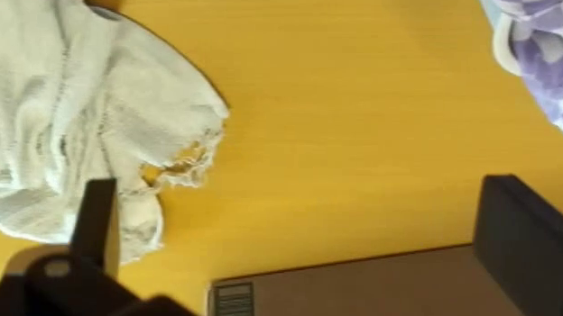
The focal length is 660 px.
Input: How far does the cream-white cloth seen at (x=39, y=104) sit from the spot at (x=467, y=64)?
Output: 31.1 cm
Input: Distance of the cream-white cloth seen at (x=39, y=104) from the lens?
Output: 45.9 cm
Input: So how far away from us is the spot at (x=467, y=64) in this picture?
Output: 50.1 cm
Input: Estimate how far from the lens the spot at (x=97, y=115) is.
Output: 49.2 cm
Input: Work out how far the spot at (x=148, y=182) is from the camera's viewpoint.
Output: 56.6 cm
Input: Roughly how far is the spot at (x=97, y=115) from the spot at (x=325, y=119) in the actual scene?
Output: 17.7 cm
